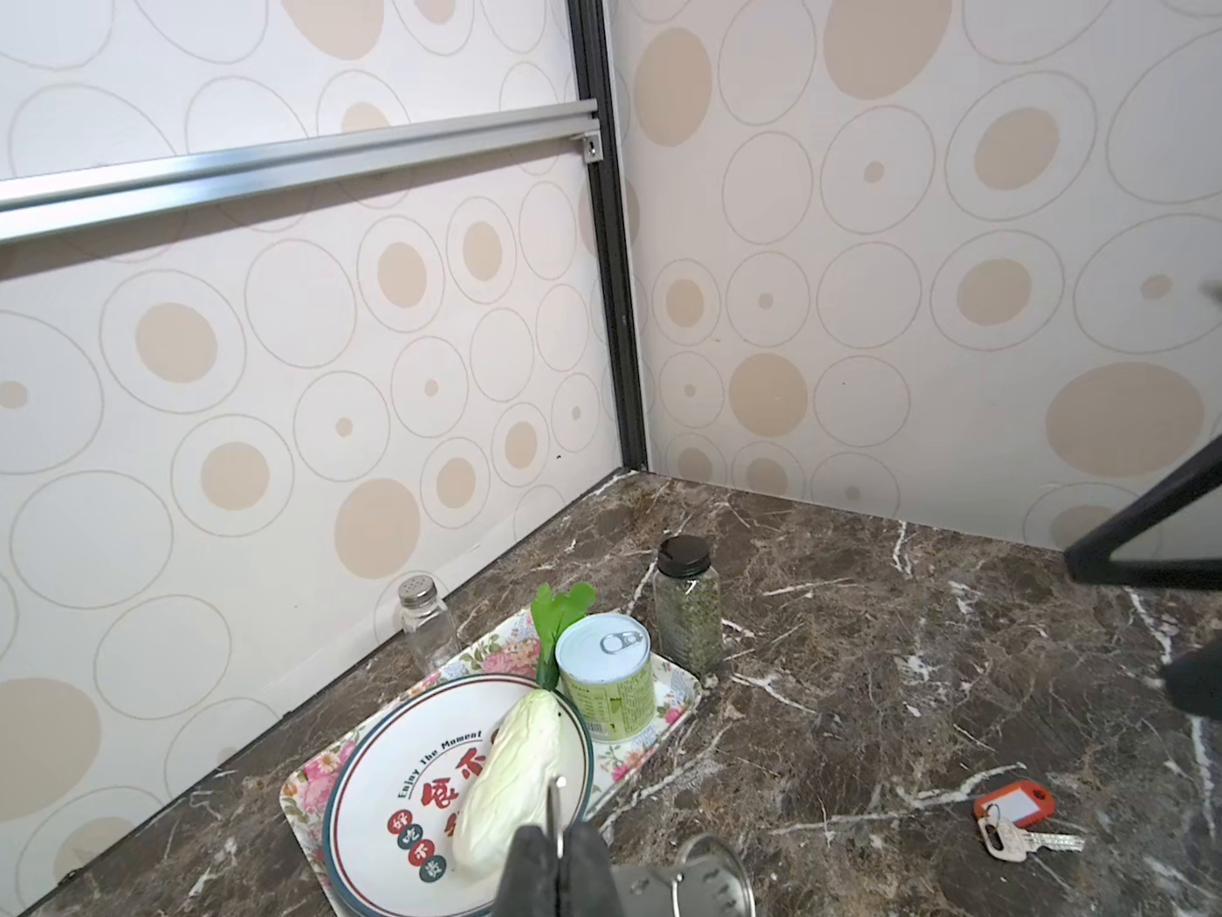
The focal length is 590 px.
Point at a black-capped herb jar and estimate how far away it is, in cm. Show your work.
Pixel: (683, 583)
Opposite edges: (682, 534), (692, 673)
Apparent span = sqrt((692 - 682)^2 + (673 - 534)^2) = 139 px
True span ≈ 11.4 cm
Depth = focal length * true span / apparent span = 590 * 11.4 / 139 = 48.4 cm
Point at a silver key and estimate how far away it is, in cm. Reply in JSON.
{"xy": [1009, 842], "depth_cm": 34.4}
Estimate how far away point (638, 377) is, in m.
0.872
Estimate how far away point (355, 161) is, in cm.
51.7
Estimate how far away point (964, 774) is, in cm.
38.6
